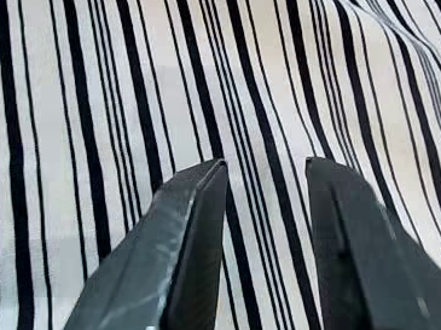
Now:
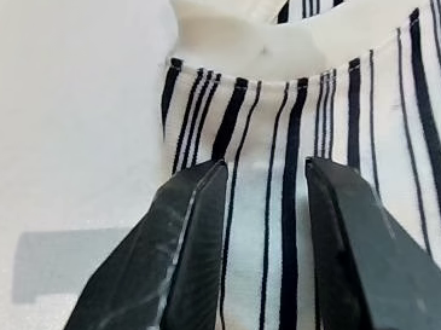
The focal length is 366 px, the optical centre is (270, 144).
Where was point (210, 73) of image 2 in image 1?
moved
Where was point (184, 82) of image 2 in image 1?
moved
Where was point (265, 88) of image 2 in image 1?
moved
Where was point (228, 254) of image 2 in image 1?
moved
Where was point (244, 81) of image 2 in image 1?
moved
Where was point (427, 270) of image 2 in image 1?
on the gripper
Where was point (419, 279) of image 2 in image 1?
on the gripper
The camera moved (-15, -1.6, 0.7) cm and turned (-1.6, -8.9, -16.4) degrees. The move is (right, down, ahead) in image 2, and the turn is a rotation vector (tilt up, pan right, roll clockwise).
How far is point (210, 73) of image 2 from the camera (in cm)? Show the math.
Match in image 1: it moved, so can't triangulate
Estimated depth ≈ 11.0 cm
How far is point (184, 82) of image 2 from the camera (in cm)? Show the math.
Match in image 1: it moved, so can't triangulate
Estimated depth ≈ 11.0 cm
